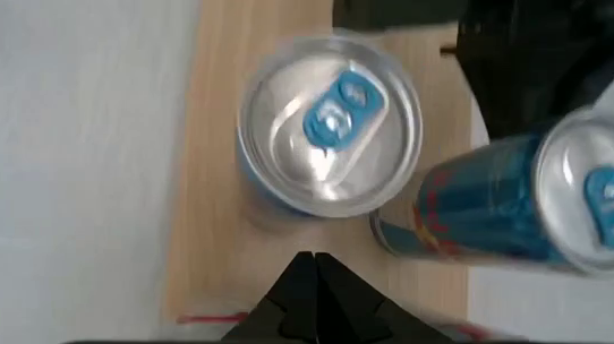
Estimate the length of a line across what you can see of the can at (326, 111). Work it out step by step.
Real span ≈ 5.1 cm
Edges: (322, 37), (334, 218)
Span in pixels = √((334 - 322)² + (218 - 37)²) = 181 px
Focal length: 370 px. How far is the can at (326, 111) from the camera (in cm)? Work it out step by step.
Depth = focal length · real span / span in pixels = 370 · 5.1 / 181 = 10.4 cm
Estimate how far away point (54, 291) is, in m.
0.248
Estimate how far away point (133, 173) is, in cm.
26.6
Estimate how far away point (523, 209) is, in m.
0.111
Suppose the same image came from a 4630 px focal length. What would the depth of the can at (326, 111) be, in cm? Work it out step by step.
Depth = focal length · real span / span in pixels = 4630 · 5.1 / 181 = 130.5 cm
